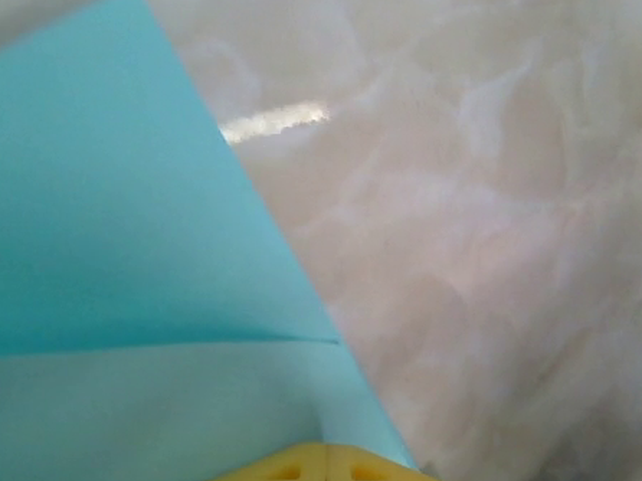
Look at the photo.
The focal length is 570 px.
* **camera-to-pixel 547,313 distance:** 126 millimeters
* **pixel 305,261 z distance from camera:** 90 millimeters
* **proximity winner pixel 619,475 vs pixel 195,311:** pixel 195,311
* **Euclidean distance pixel 619,475 to pixel 547,313:** 66 millimeters
* **camera range to pixel 423,2:** 96 millimeters
* **lens-to-pixel 297,66 distance:** 85 millimeters
